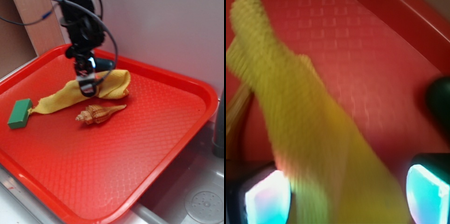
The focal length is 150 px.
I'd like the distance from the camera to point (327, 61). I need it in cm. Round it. 14 centimeters
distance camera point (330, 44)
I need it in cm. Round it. 14 centimeters
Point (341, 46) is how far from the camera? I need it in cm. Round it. 14 centimeters
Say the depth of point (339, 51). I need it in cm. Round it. 14 centimeters
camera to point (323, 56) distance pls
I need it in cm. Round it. 14 centimeters
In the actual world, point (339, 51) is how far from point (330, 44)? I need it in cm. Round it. 1 centimeter
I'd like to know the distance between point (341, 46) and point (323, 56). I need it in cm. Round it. 2 centimeters
